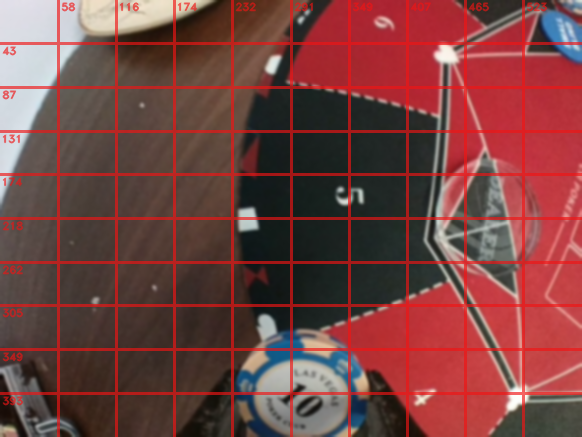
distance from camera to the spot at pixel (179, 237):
0.168 m.
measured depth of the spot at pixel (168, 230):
0.169 m.
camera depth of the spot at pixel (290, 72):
0.164 m.
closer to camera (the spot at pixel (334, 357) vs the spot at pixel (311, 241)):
The spot at pixel (334, 357).
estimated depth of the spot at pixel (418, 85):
0.152 m.
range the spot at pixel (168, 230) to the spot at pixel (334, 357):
0.130 m.
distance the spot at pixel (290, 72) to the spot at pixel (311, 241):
0.099 m.
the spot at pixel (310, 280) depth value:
0.152 m.
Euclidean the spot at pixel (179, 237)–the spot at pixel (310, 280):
0.079 m.
